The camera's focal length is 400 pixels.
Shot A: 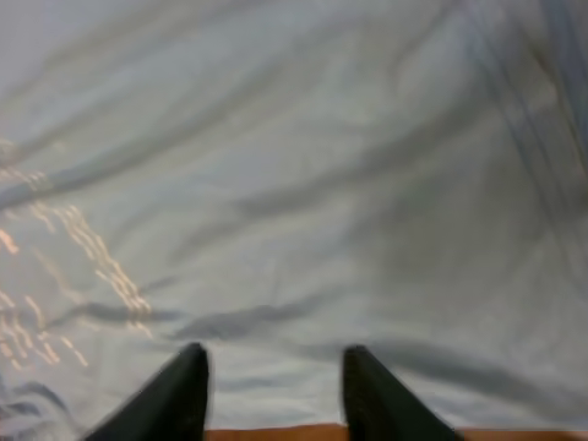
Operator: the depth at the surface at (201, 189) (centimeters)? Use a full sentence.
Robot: The surface at (201, 189) has a depth from the camera of 20.7 cm.
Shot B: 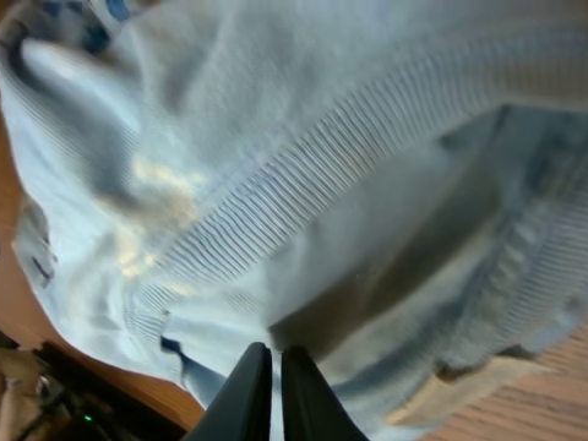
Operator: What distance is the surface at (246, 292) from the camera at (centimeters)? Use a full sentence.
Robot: The surface at (246, 292) has a depth from the camera of 9.4 cm.
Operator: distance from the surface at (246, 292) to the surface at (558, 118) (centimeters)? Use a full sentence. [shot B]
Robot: The Euclidean distance from the surface at (246, 292) to the surface at (558, 118) measures 8.2 cm.
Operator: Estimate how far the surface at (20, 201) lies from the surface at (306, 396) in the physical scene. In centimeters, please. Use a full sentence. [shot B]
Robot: The direct distance between the surface at (306, 396) and the surface at (20, 201) works out to 35.6 cm.
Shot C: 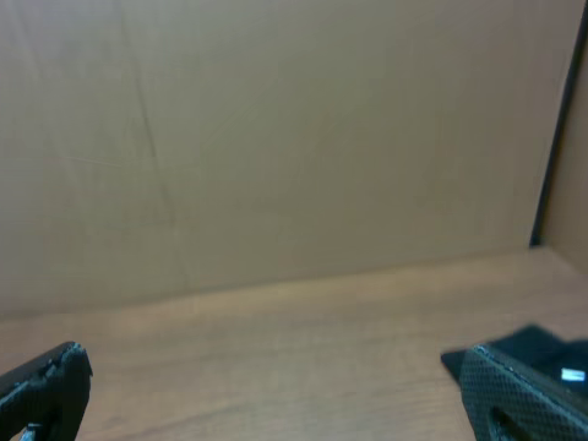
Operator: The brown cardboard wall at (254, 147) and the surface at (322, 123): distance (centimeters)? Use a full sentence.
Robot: The brown cardboard wall at (254, 147) and the surface at (322, 123) are 11.6 cm apart.
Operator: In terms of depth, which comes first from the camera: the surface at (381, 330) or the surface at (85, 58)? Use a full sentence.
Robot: Looking at the surface at (381, 330) and the surface at (85, 58), the camera sits closer to the surface at (85, 58).
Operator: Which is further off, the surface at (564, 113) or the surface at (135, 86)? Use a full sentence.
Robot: When the surface at (564, 113) and the surface at (135, 86) are compared by camera distance, the farther is the surface at (564, 113).
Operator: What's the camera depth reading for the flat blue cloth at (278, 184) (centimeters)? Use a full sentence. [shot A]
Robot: The flat blue cloth at (278, 184) sits 18.9 cm from the camera.
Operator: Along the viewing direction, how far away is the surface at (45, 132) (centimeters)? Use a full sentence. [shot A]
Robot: The distance between the lens and the surface at (45, 132) is 22.9 cm.
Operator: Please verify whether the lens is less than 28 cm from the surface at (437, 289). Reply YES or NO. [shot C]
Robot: NO
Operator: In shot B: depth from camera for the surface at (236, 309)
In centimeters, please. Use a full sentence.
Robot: The surface at (236, 309) lies at roughly 9.8 cm from the camera.
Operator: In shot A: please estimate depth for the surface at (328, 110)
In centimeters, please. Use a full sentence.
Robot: The distance from the camera to the surface at (328, 110) is 16.4 cm.
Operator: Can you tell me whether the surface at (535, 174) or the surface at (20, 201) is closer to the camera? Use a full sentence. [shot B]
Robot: Between the surface at (535, 174) and the surface at (20, 201), the one that comes first in depth is the surface at (535, 174).
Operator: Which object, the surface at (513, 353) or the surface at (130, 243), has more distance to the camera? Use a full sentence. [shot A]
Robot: Between the surface at (513, 353) and the surface at (130, 243), the object deeper in the scene is the surface at (130, 243).
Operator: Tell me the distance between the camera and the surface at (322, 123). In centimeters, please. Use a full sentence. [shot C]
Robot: The photo places the surface at (322, 123) at a depth of 63.3 cm.
